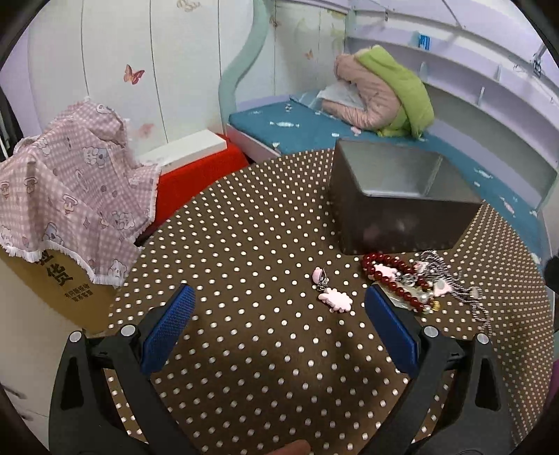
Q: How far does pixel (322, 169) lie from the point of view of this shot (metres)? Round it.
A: Pixel (322, 169) sits about 0.28 m away.
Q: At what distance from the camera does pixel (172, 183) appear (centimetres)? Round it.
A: Pixel (172, 183) sits about 95 cm away.
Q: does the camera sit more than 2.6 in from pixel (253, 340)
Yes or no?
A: yes
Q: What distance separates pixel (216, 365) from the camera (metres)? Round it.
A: 0.12 m or so.
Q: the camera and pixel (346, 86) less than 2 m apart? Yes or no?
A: yes
